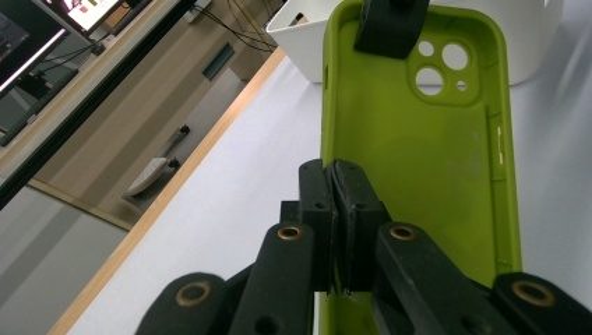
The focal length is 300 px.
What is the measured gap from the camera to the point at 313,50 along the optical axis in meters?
0.347

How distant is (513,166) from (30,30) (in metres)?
1.887

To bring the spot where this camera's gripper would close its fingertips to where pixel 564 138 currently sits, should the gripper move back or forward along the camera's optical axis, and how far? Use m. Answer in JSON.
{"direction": "forward", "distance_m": 0.087}

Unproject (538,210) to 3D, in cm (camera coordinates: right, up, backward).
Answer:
(14.9, -2.6, -18.6)

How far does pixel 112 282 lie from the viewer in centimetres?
41.9

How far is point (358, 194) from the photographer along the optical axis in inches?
3.22

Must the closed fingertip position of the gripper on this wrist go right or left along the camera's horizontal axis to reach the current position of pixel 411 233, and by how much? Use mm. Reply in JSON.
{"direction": "right", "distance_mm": 17}

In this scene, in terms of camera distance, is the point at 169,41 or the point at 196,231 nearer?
the point at 196,231

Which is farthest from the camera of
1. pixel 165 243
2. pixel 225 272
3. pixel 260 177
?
pixel 165 243

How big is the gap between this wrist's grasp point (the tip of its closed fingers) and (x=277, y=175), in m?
0.240

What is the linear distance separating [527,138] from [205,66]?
149.7cm

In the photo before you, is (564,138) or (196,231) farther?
(196,231)

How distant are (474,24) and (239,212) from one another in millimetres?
290

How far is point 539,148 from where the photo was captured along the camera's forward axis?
20.6 cm

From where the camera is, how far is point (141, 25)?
123.6 centimetres

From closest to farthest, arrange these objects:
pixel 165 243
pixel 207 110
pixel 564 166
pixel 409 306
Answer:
pixel 409 306
pixel 564 166
pixel 165 243
pixel 207 110

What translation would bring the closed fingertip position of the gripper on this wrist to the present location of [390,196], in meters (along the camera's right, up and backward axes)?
(0.027, -0.004, -0.005)

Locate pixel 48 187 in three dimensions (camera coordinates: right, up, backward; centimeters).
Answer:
(-98.3, -8.0, -118.7)

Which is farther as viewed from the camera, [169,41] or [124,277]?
[169,41]

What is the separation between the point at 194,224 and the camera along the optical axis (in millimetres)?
389

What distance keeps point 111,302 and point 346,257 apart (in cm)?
43.3

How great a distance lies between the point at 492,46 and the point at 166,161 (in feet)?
6.626

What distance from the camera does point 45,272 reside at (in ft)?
3.976

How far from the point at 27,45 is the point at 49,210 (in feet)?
2.557

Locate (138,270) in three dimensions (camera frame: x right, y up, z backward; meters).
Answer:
(-0.209, -0.136, -0.399)

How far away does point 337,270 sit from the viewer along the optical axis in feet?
0.279

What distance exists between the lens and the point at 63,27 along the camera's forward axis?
55.77 inches
